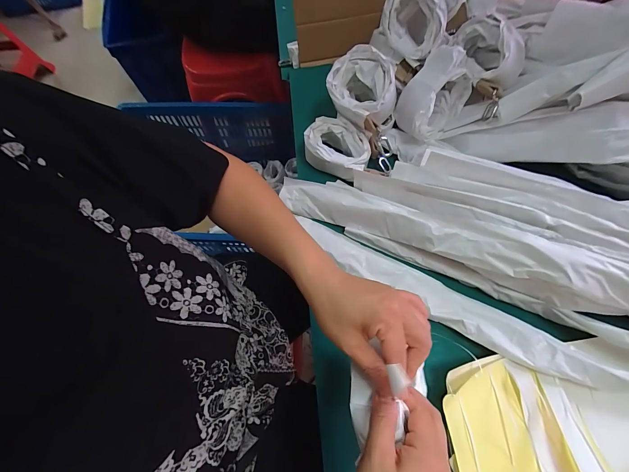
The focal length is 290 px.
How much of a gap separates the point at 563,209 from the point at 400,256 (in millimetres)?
195

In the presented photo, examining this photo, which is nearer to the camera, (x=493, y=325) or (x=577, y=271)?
(x=577, y=271)

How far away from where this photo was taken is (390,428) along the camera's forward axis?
0.742 feet

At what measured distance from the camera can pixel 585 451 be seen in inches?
12.08

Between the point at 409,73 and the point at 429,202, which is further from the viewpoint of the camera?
the point at 409,73

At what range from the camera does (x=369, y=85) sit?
43.9cm

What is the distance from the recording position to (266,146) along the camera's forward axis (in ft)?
4.03

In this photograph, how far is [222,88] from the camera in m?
1.01

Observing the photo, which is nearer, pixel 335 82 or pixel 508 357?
pixel 508 357

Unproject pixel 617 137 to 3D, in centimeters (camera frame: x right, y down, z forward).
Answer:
(36.8, -12.0, 35.3)

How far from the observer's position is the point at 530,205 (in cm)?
35.1

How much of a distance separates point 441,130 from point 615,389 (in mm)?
393

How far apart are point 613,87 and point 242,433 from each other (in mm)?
565

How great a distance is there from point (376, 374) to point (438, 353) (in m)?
0.18

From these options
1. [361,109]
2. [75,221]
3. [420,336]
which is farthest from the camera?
[361,109]

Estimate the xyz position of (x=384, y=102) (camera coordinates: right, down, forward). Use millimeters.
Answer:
(98, -188, 408)

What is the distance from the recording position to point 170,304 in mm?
231

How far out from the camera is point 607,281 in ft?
1.04

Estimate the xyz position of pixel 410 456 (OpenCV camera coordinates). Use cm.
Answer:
(7.1, 16.2, 21.3)

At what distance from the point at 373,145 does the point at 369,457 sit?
1.296ft

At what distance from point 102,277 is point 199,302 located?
0.15 m

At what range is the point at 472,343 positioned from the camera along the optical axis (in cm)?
36.7

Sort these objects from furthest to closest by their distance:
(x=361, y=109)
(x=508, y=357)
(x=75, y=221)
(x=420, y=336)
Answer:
(x=361, y=109) > (x=508, y=357) > (x=75, y=221) > (x=420, y=336)
